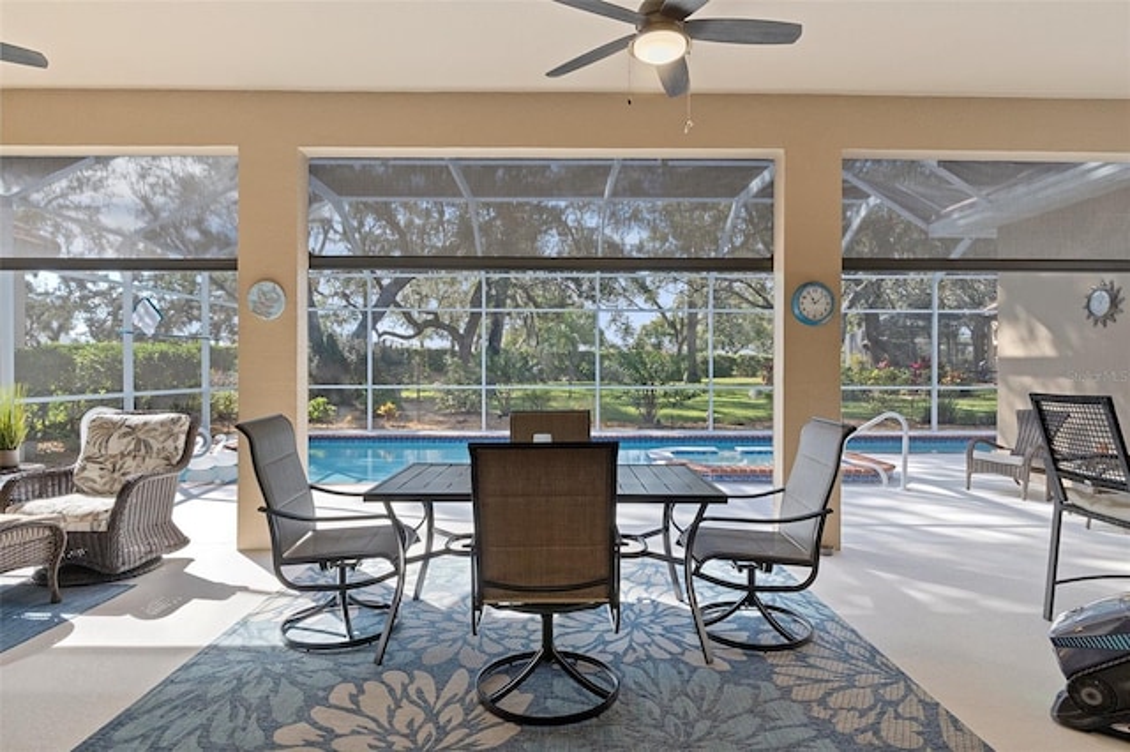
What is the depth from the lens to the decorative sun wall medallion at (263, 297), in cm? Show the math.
Edges: (266, 279), (266, 321)
Real span across the line of sight: about 31.4 cm
Span in the image = 321 - 279 = 42 px
Focal length: about 620 px
Depth = focal length * real span / span in the image = 620 * 31.4 / 42 = 463.5 cm
